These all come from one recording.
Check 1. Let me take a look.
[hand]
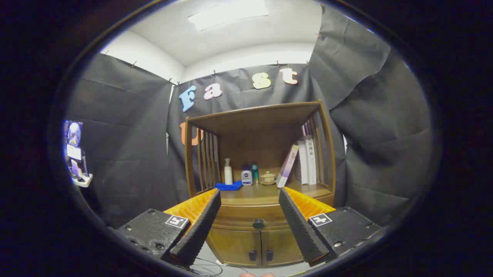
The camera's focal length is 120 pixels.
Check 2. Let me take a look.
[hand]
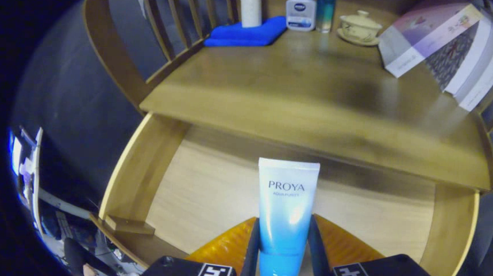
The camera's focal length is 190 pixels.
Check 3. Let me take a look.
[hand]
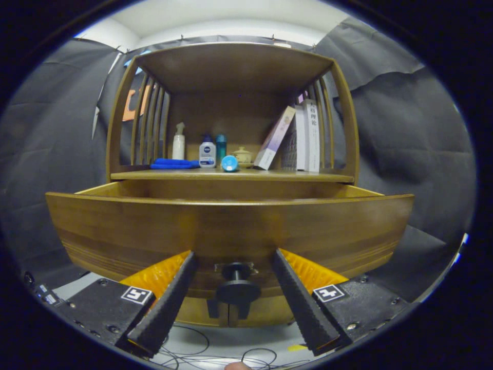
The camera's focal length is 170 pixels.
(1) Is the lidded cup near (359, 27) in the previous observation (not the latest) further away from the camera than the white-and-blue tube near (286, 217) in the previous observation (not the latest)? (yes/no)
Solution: yes
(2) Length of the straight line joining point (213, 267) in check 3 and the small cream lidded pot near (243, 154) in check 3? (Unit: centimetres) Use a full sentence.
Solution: The small cream lidded pot near (243, 154) in check 3 lies at a distance from point (213, 267) in check 3 of about 45.3 centimeters.
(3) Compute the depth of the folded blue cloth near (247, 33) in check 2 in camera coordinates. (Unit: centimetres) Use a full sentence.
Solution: The folded blue cloth near (247, 33) in check 2 sits 29.1 centimeters from the camera.
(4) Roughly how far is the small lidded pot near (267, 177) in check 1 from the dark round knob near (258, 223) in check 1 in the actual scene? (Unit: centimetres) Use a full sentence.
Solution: The 3D distance between the small lidded pot near (267, 177) in check 1 and the dark round knob near (258, 223) in check 1 comes to 32.0 centimeters.
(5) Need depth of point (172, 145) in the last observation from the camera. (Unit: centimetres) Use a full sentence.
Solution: Relative to the camera, point (172, 145) in the last observation sits at a depth of 58.7 centimeters.
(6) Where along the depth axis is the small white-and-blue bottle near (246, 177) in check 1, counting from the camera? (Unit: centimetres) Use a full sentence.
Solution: Measured from the camera, the small white-and-blue bottle near (246, 177) in check 1 is 68.7 centimeters away.
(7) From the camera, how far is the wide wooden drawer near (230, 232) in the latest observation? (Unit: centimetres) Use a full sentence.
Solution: Judging by eye, the wide wooden drawer near (230, 232) in the latest observation is 13.8 centimeters from the camera.
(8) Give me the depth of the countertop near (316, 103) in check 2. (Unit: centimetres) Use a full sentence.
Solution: The depth of the countertop near (316, 103) in check 2 is 18.7 centimeters.
